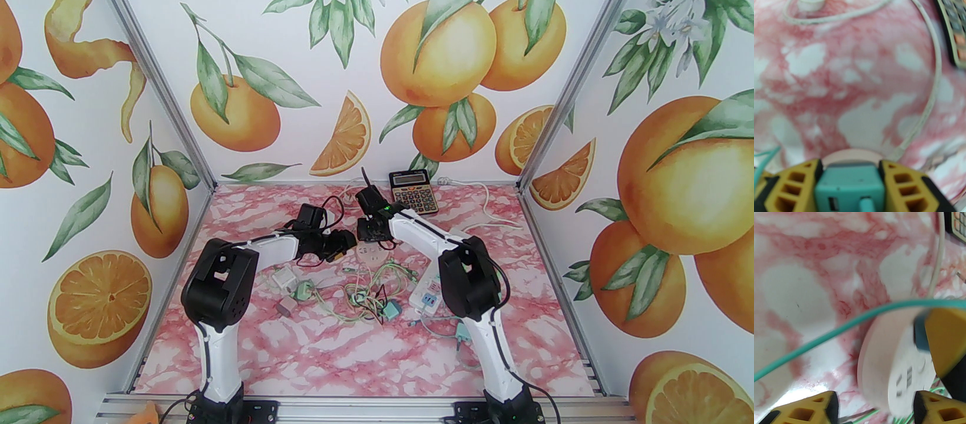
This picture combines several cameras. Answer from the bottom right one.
Relative to my gripper, is the round socket at [882, 360] on the left or the right? Answer: right
To aim straight at the round socket at [882, 360], how far up or down in the gripper's frame should the gripper travel? [cm] Answer: 0.6 cm up
From the tips of the fingers, how far forward along the approach axis is the round socket at [882, 360]? [cm] Answer: 2.1 cm
